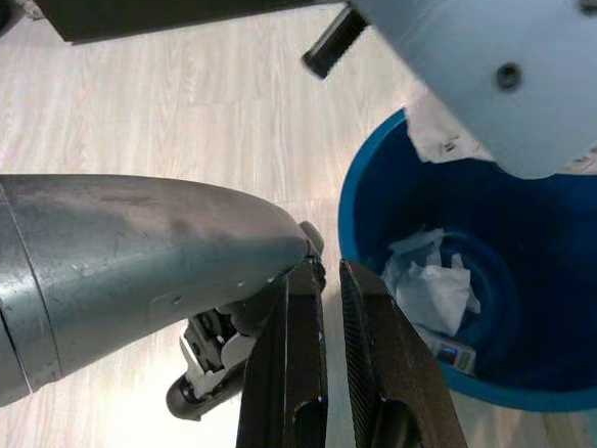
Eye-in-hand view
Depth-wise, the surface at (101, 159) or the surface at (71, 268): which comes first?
The surface at (71, 268), it seems.
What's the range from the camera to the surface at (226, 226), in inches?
Looks like 9.0 in.
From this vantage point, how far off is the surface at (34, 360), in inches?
That's 5.9 in.
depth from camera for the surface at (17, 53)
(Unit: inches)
I'd say 34.3 in.
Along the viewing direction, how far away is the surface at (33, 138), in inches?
Close to 30.4 in.
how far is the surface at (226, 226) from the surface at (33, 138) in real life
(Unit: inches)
Roughly 28.8 in in a straight line.
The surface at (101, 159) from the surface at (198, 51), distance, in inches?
They're about 11.5 in apart.
